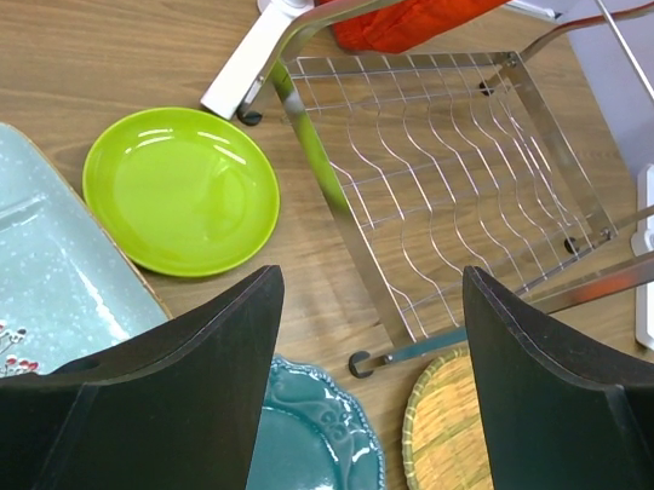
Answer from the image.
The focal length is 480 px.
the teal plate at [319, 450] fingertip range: 28.2 cm
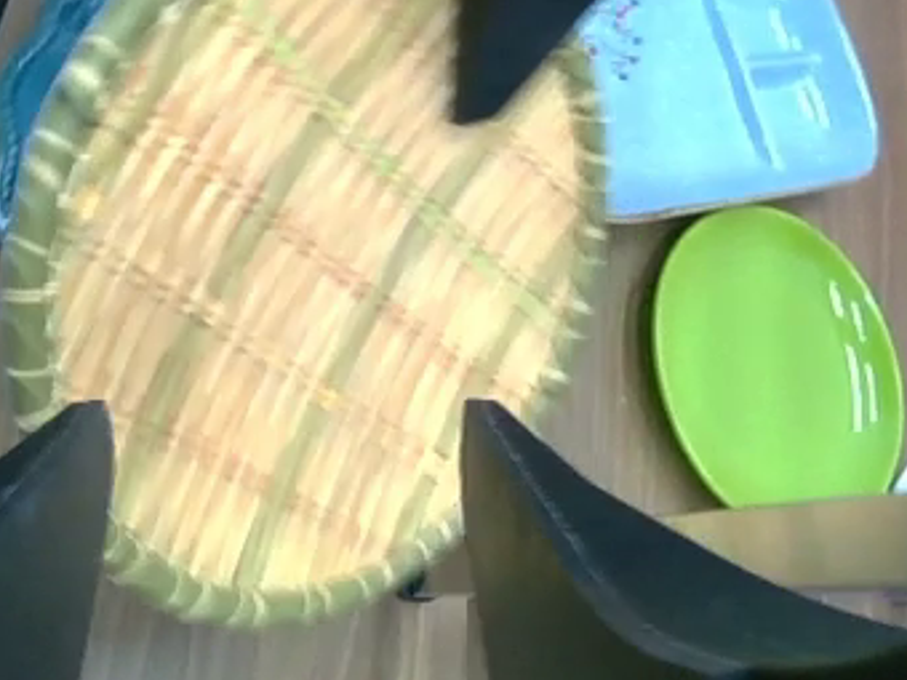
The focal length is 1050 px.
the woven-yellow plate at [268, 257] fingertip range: 9.2 cm
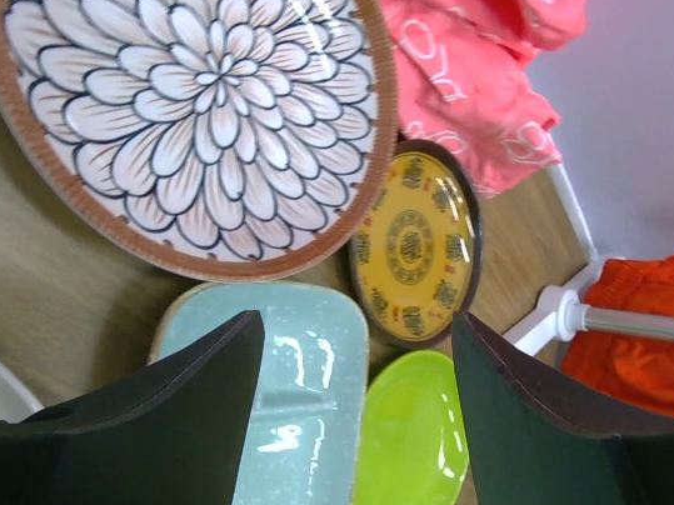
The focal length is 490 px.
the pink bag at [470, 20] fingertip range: 23.6 cm
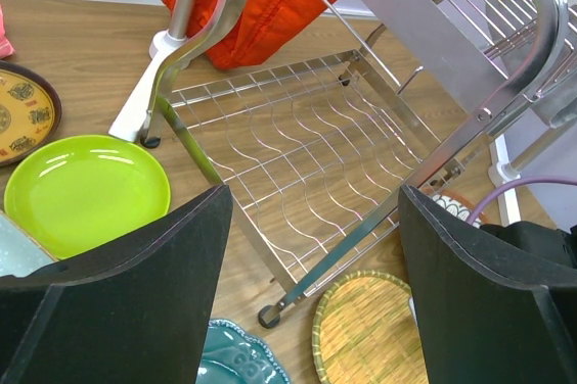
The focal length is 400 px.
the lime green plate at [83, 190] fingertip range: 38.8 cm
